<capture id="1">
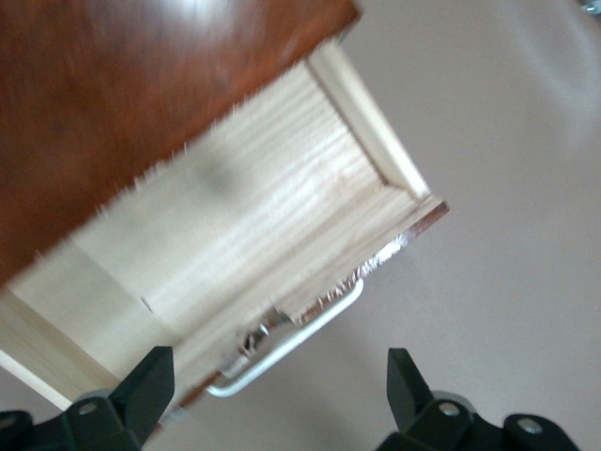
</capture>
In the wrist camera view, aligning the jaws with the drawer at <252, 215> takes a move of 3.3cm to the left and 6.1cm up.
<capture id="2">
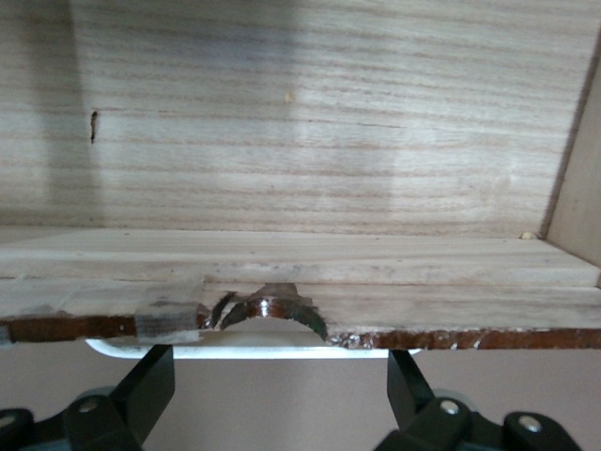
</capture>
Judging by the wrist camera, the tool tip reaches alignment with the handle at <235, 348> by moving up.
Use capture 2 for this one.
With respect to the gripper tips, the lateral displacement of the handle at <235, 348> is 1.9cm to the left.
